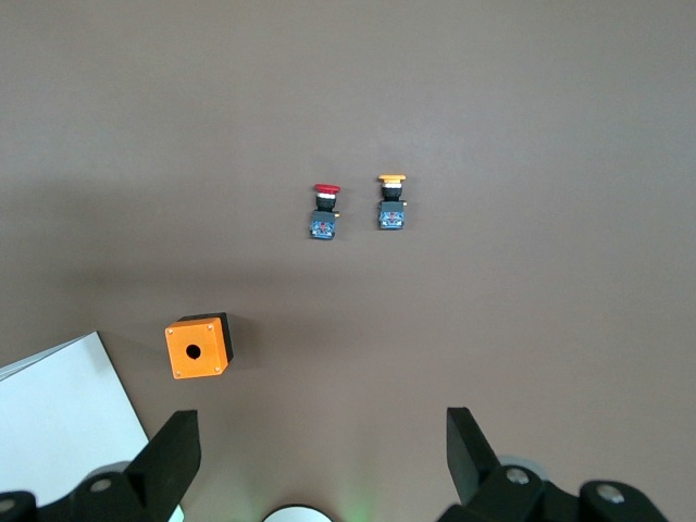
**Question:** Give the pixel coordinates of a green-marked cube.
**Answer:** I'd need a view that shows the green-marked cube, and this one doesn't.

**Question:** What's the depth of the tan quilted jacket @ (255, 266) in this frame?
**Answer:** I can't spot any tan quilted jacket.

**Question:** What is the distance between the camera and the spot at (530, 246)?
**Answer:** 63.6 centimeters or so.

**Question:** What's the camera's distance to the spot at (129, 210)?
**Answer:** About 63.5 centimeters from the camera.

